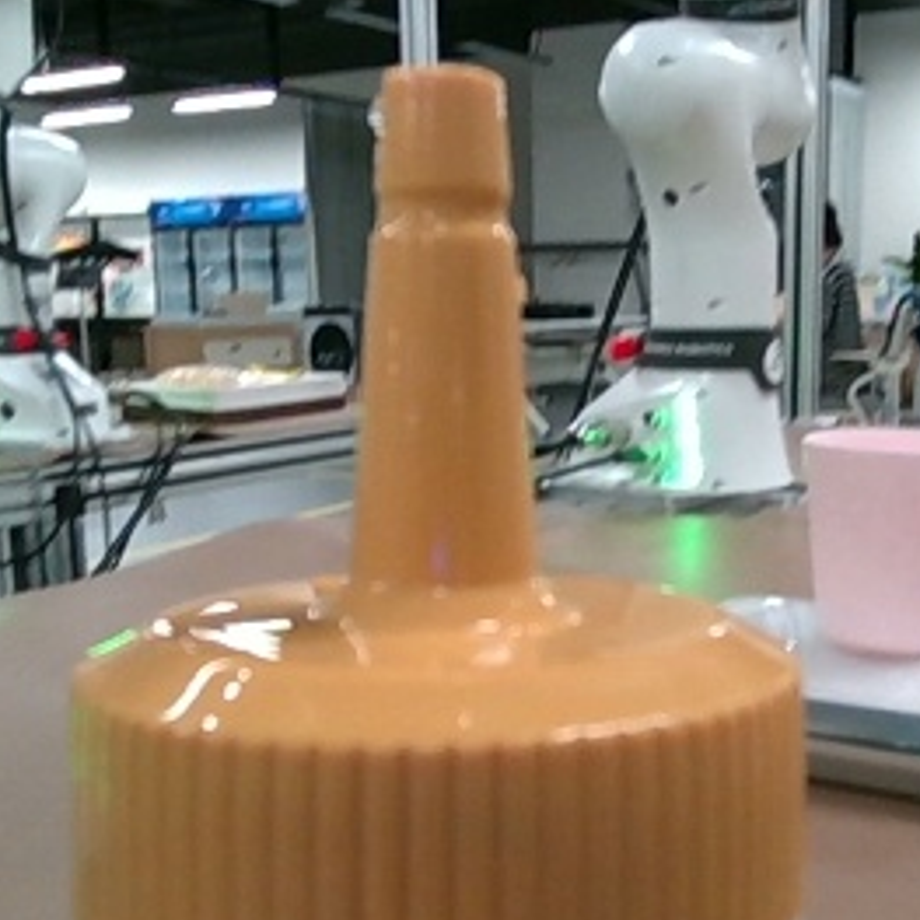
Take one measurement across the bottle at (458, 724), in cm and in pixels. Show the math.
Real span: about 4.9 cm
Edges: (75, 724), (799, 724)
Span in pixels = 799 - 75 = 724 px
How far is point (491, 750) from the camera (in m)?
0.079
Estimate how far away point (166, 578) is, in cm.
86.3
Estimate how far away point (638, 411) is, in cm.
115.8
